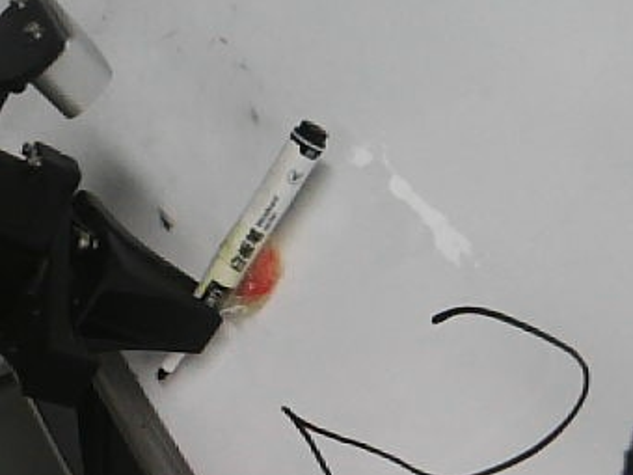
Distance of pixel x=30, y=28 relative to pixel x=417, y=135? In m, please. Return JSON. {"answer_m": 0.16}
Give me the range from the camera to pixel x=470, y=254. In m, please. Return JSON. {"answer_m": 0.35}
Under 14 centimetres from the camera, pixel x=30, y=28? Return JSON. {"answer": false}
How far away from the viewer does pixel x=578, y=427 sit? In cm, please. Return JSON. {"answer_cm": 32}
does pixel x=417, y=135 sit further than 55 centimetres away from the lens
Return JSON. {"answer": false}
